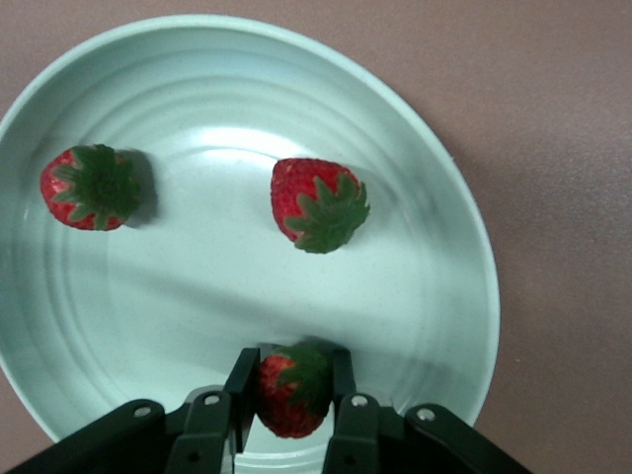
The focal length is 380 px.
**Question:** In this photo, does point [334, 211] lie less than 8 cm from the point the shot was taken from?
A: Yes B: No
**Answer:** B

**Question:** Report the depth value at point [491, 309].
A: 28.2 cm B: 11.9 cm C: 18.3 cm D: 7.7 cm
**Answer:** B

**Question:** Estimate depth: point [191, 77].
A: 28.1 cm B: 6.3 cm C: 3.0 cm D: 13.3 cm
**Answer:** D

**Question:** If I'm looking through this camera, how far away is point [199, 139]?
A: 27.9 cm B: 14.5 cm
**Answer:** B

**Question:** I want to know how far point [228, 413] is from the camera.
A: 11.1 cm B: 2.3 cm C: 24.2 cm D: 5.1 cm
**Answer:** A

